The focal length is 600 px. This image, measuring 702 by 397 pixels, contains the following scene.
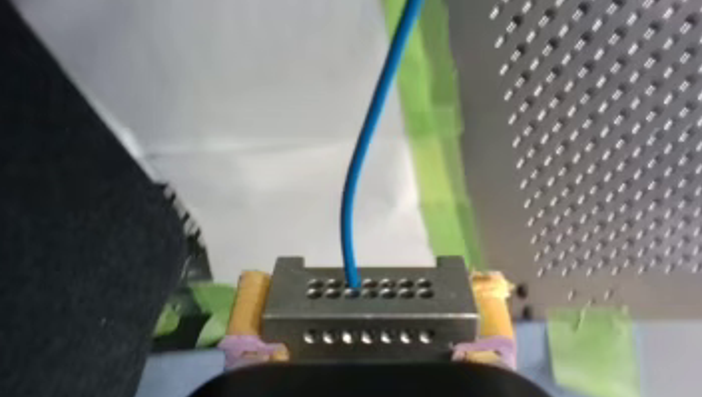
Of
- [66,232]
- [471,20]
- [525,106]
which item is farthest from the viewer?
[66,232]

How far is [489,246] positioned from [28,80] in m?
0.421

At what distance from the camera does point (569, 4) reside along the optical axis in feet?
1.213

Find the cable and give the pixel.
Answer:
[348,222]

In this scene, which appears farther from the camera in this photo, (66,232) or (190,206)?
(190,206)

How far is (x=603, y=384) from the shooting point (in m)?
0.551

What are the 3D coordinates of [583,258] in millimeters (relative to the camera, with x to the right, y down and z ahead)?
(194, 50, 499)

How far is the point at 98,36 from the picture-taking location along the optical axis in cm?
50.2

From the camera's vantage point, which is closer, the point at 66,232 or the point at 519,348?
the point at 66,232

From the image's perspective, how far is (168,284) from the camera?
24.41 inches

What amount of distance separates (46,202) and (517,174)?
1.304ft

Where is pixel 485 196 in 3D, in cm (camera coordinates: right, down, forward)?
(10.9, -0.2, 48.4)

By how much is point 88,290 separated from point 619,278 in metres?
0.455

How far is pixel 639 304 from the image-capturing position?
51.7 centimetres

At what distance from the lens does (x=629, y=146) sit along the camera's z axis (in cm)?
42.2

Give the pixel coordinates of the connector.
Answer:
(367, 310)

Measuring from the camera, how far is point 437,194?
0.494 metres

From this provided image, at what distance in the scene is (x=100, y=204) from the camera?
0.572 m

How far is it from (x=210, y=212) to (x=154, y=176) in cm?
6.6
